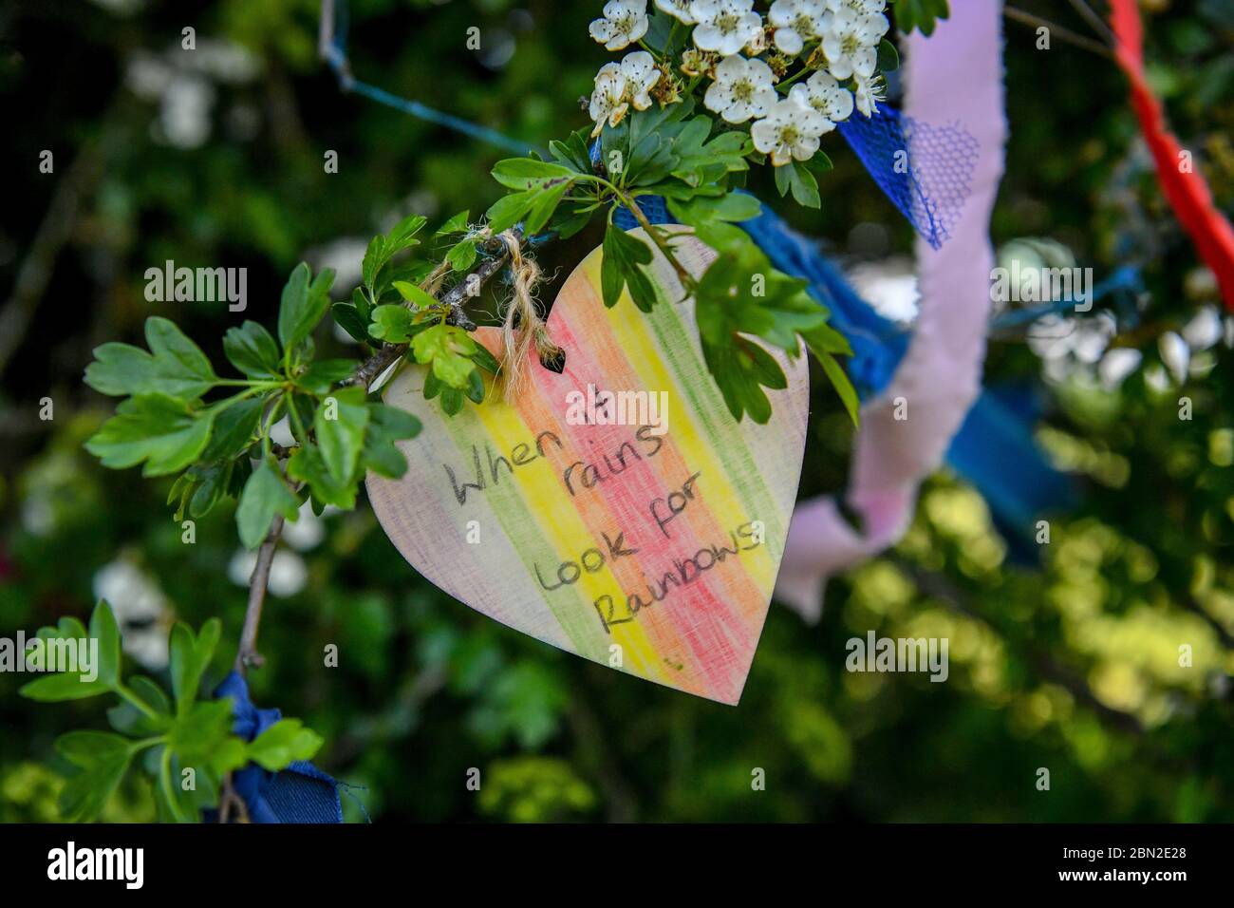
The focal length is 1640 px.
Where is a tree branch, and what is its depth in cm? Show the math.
Position in the image: (257, 599)
Edge pixels: (242, 673), (276, 516)
Size in the image = sqrt((276 - 242)^2 + (673 - 516)^2) = 161 px
True size ≈ 3.1 cm
Distance from the camera = focal length * true size / size in the image = 1640 * 3.1 / 161 = 31.6 cm
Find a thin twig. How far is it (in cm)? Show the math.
Position in the image: (453, 317)
Edge pixels: (345, 387), (521, 237)
Size in the image = sqrt((521 - 345)^2 + (387 - 237)^2) = 231 px
True size ≈ 4.6 cm
Distance from the camera = focal length * true size / size in the image = 1640 * 4.6 / 231 = 32.7 cm
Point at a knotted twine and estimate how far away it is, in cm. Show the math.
Position in the image: (522, 320)
Edge pixels: (513, 402), (517, 234)
Size in the image = sqrt((517 - 513)^2 + (402 - 234)^2) = 168 px
True size ≈ 3.4 cm
Distance from the camera = focal length * true size / size in the image = 1640 * 3.4 / 168 = 33.2 cm
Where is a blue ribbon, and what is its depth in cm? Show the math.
Position in the image: (283, 785)
Edge pixels: (220, 685), (311, 822)
Size in the image = sqrt((311 - 220)^2 + (822 - 685)^2) = 164 px
True size ≈ 3.3 cm
Distance from the camera = focal length * true size / size in the image = 1640 * 3.3 / 164 = 33.0 cm
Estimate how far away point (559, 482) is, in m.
0.338
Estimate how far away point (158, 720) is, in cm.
30.9
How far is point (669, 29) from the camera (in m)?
0.330
